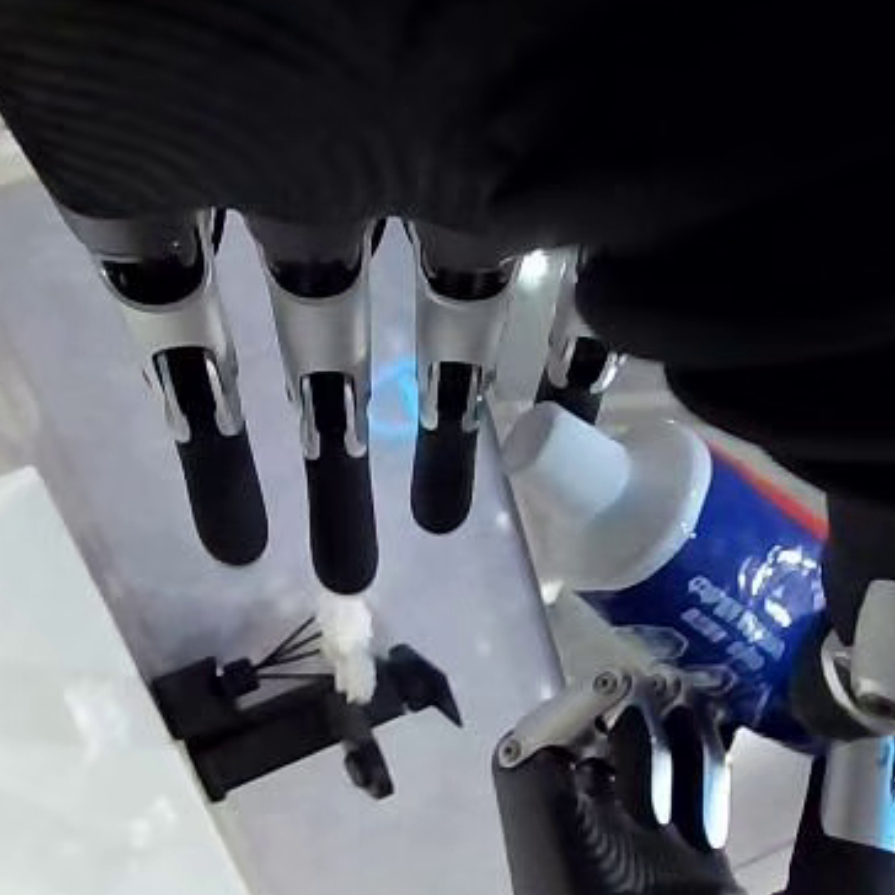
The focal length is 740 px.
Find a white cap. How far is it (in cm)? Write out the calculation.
Position in the image: (586, 483)
Opposite edges: (509, 434), (615, 501)
Apparent span = √((615 - 509)² + (501 - 434)²) = 125 px
Real span ≈ 2.6 cm
Distance = focal length × real span / apparent span = 740 × 2.6 / 125 = 15.4 cm
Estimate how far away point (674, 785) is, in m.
0.191
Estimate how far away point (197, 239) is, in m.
0.100
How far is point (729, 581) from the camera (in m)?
0.155
